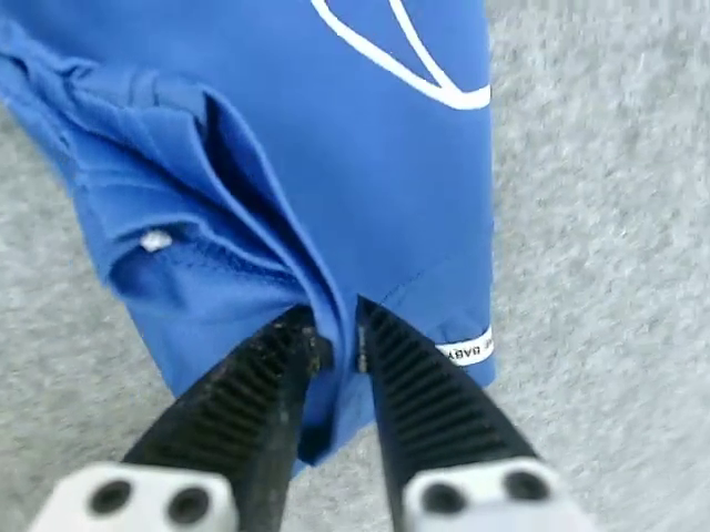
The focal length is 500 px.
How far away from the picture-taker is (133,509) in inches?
2.77

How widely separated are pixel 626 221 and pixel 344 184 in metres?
0.13

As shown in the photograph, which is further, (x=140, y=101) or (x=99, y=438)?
(x=99, y=438)

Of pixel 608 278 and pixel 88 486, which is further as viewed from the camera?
pixel 608 278

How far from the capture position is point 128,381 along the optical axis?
186 mm

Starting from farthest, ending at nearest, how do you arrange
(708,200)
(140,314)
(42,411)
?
(708,200) → (42,411) → (140,314)

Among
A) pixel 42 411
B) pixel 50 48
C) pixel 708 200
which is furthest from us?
pixel 708 200

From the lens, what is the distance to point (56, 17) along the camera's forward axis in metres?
0.12

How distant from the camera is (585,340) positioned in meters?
0.24

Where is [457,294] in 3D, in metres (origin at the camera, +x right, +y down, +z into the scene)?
(0.040, 0.013, 0.186)

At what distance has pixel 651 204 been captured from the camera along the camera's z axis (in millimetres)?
208

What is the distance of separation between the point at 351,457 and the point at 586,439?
0.14 m

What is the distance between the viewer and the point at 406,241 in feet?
0.57

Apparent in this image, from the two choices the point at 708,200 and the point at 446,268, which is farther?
the point at 708,200

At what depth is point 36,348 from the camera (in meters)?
0.17

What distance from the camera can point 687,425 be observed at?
0.31 meters

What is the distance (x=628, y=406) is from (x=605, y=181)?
153 millimetres

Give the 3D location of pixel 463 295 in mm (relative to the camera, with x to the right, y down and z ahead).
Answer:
(42, 13, 186)

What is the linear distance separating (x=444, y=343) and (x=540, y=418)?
111 millimetres

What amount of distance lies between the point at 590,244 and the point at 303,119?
0.448ft

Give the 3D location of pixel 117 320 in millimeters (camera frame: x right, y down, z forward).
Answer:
(-79, 21, 172)

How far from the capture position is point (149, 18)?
0.12m

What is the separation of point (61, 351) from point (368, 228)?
11.3cm
